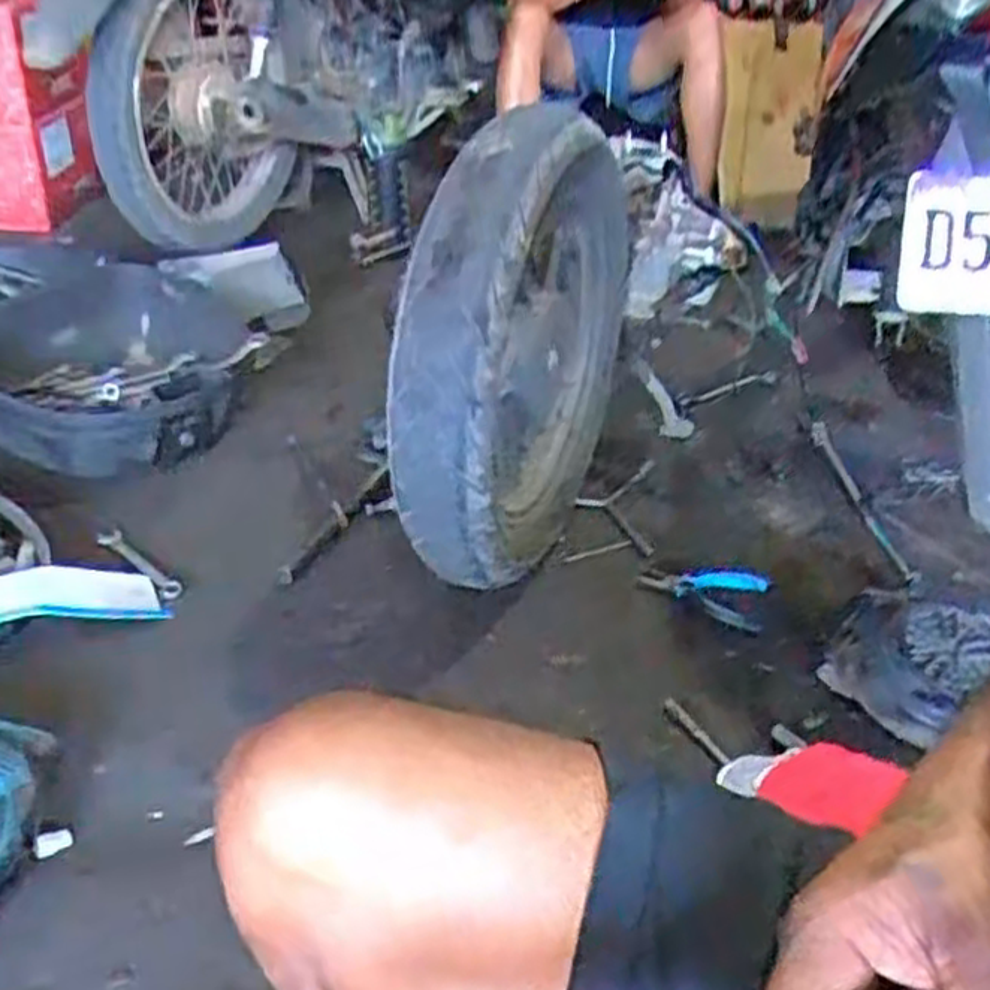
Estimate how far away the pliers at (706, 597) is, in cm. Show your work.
Opposite edges: (638, 582), (757, 622)
Real span across the line of sight: about 14.8 cm
Apparent span = sqrt((757 - 638)^2 + (622 - 582)^2) = 126 px
Focal length: about 990 px
Distance from the camera = focal length * real span / apparent span = 990 * 14.8 / 126 = 116.3 cm
